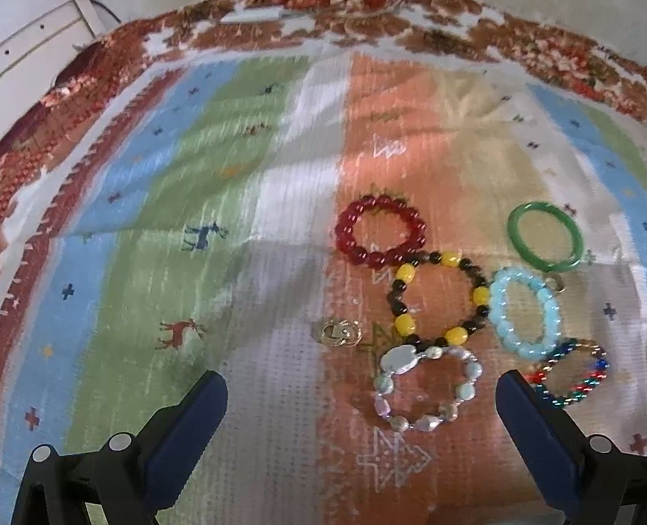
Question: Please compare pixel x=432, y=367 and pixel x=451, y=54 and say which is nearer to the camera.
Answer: pixel x=432, y=367

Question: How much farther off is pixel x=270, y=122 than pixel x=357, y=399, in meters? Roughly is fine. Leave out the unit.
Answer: 0.17

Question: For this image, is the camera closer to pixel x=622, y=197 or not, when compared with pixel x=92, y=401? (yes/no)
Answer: no

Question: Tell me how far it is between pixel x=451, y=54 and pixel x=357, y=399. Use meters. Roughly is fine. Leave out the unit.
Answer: 0.61

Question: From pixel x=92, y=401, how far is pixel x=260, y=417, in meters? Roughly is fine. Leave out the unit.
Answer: 0.13

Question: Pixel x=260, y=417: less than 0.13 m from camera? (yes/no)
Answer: no

